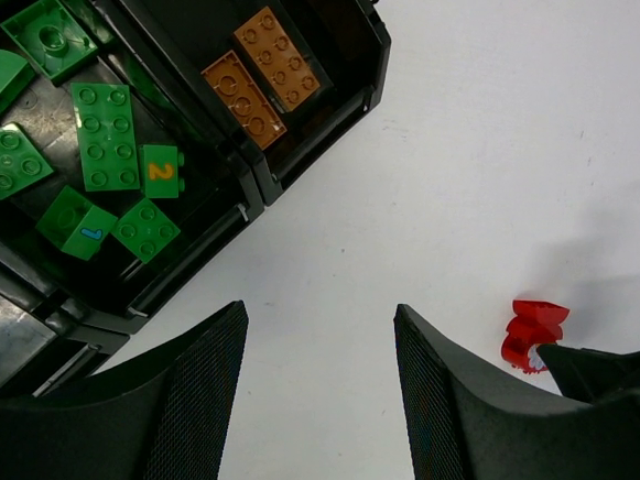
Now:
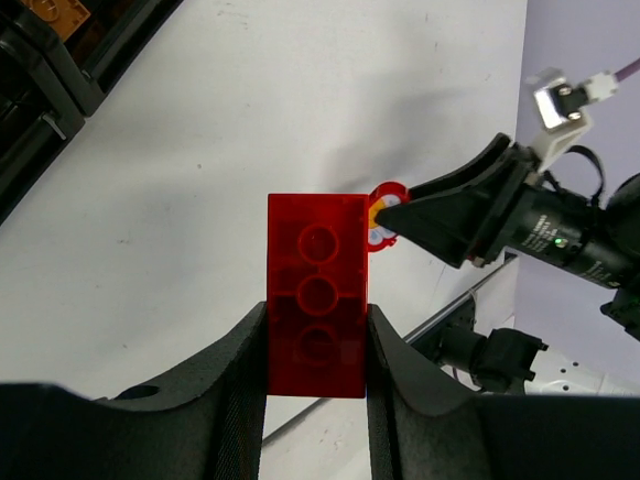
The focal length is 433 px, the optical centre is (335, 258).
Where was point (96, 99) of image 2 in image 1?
[276, 194]
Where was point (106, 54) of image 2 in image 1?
[291, 162]
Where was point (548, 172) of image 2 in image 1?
moved
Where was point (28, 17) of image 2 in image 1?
[248, 142]
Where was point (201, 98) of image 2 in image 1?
[355, 195]
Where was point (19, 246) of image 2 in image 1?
[194, 295]
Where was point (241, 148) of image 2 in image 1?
[381, 239]
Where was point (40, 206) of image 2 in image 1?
[216, 267]
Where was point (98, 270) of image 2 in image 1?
hidden
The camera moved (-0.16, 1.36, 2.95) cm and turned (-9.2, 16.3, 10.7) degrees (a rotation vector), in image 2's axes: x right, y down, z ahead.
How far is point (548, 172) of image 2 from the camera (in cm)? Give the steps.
Match in image 1: it moved, so can't triangulate
Depth by eye ≈ 34.3 cm
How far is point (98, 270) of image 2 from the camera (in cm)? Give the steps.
Match in image 1: hidden, so can't triangulate
Depth by eye ≈ 28.6 cm
